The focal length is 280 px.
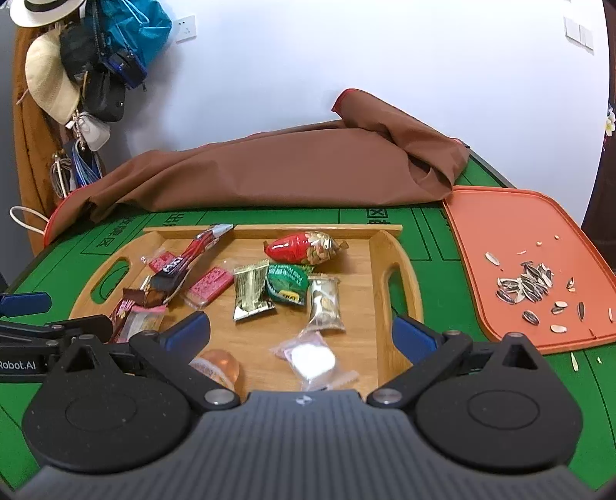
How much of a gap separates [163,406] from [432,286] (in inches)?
11.96

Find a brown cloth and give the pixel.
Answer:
(277,169)

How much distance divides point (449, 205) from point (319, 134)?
0.288m

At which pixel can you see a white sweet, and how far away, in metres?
(312,360), 0.205 metres

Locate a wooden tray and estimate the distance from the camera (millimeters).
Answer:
(397, 249), 295 millimeters

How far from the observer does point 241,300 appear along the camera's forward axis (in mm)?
275

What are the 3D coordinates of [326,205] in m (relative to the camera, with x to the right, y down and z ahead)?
(0.036, -0.064, 0.461)

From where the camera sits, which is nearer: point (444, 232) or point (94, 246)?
point (444, 232)

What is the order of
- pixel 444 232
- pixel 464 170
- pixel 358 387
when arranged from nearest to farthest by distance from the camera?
pixel 358 387
pixel 444 232
pixel 464 170

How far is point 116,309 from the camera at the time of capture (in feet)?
0.866

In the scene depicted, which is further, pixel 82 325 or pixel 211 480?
pixel 82 325

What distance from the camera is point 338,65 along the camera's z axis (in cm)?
78.4

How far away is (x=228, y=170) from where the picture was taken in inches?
18.99

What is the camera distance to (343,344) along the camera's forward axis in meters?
0.237

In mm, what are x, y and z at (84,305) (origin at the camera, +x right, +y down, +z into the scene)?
(-256, 71, 258)

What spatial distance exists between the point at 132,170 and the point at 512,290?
71.4 centimetres

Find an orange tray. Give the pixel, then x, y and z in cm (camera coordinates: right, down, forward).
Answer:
(528,262), at (29.6, 2.2, 29.5)

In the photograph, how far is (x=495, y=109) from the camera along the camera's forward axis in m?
0.757

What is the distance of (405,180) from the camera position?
0.450 metres

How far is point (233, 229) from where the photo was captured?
38.3cm

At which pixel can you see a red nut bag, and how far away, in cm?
(302, 246), 29.6 cm

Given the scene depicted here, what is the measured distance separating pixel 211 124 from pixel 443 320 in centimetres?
99.2
